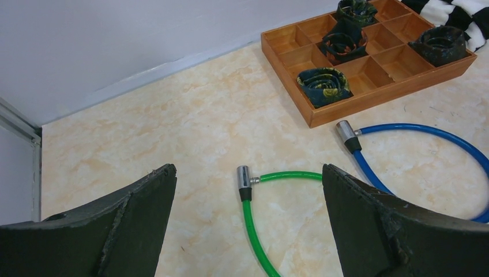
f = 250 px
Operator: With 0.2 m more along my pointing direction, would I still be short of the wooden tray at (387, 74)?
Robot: yes
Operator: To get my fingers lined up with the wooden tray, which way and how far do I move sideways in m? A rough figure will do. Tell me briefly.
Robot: 0.26 m to the right, roughly.
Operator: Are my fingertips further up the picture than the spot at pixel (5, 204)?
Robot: Yes.
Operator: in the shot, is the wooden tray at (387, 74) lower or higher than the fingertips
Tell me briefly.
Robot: In the shot, the wooden tray at (387, 74) appears higher than the fingertips.
